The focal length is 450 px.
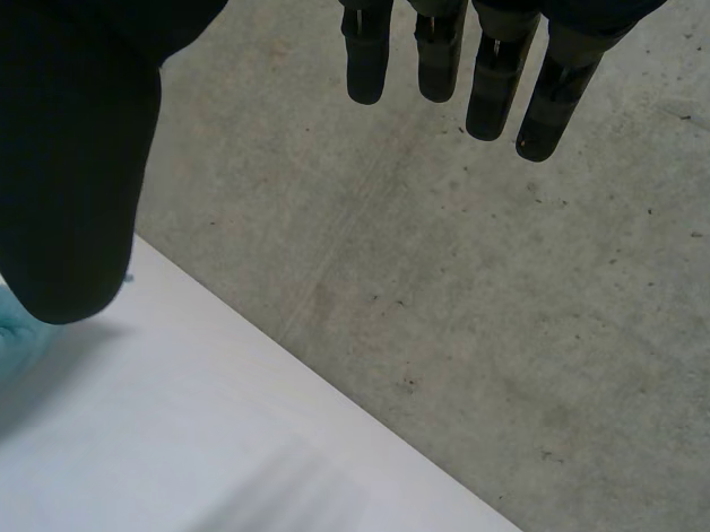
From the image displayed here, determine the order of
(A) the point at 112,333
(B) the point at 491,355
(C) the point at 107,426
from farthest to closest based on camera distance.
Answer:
1. (B) the point at 491,355
2. (A) the point at 112,333
3. (C) the point at 107,426

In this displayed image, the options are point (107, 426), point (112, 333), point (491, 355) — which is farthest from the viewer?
point (491, 355)

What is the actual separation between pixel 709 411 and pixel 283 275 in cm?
59.9

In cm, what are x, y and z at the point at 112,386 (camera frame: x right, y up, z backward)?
(-22.9, -11.5, -41.7)

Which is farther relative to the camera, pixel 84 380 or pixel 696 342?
pixel 696 342

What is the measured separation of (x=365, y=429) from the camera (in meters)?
0.62

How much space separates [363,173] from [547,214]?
0.882 ft

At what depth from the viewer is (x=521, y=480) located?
2.006 ft

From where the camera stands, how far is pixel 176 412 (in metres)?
0.43

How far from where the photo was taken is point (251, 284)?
2.425ft

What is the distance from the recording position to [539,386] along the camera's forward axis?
0.60 metres

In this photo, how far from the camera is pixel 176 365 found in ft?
1.67

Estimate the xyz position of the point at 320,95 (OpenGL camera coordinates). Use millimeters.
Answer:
(-55, 271, -701)

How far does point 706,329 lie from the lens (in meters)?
0.55

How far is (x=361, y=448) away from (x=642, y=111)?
561 mm

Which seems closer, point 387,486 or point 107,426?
point 107,426

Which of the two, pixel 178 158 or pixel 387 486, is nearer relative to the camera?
pixel 387 486

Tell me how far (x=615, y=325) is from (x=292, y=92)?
58.4 centimetres

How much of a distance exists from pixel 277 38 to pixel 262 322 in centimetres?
46.8

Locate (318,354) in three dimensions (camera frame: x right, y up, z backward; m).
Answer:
(-0.058, -0.139, -0.703)

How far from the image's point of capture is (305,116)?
70.9 centimetres

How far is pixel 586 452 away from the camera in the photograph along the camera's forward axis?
588 mm

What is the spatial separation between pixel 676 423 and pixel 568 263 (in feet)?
0.77
